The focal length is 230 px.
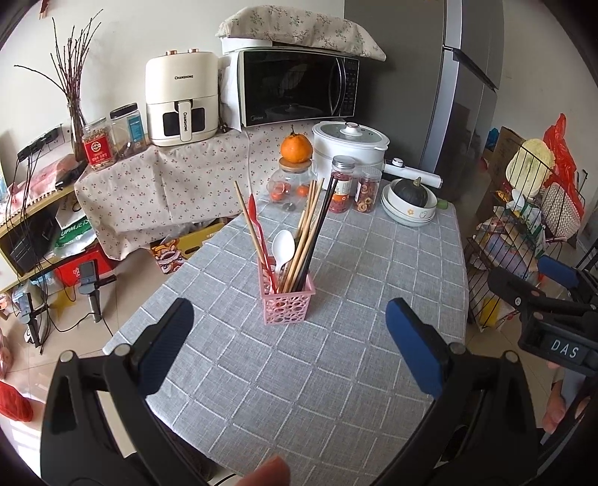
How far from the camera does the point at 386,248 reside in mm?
514

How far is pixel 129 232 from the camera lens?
634mm

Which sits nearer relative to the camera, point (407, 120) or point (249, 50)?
point (249, 50)

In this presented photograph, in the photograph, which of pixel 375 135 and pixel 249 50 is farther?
pixel 375 135

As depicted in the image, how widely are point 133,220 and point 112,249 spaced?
130mm

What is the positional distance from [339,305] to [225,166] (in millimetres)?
556

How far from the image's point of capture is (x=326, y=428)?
0.24 m

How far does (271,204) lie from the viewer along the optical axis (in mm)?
627

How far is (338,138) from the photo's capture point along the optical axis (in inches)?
22.25

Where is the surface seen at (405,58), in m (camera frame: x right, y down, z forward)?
(0.454, -0.687, 0.605)

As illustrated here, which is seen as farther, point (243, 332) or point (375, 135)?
point (375, 135)

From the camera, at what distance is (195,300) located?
0.40 metres

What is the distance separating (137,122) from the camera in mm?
500

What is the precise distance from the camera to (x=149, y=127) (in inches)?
21.60

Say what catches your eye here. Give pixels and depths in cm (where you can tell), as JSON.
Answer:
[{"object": "pink holder", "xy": [286, 303], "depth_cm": 32.7}, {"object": "white spoon", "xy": [282, 245], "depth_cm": 34.5}, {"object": "red spatula", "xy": [252, 209]}, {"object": "grey checked worktop", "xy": [336, 374], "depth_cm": 30.8}]

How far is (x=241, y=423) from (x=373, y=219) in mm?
557

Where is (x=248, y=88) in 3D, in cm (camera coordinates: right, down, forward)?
(-11.3, -41.3, 54.5)

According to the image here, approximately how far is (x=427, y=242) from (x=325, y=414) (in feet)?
1.58
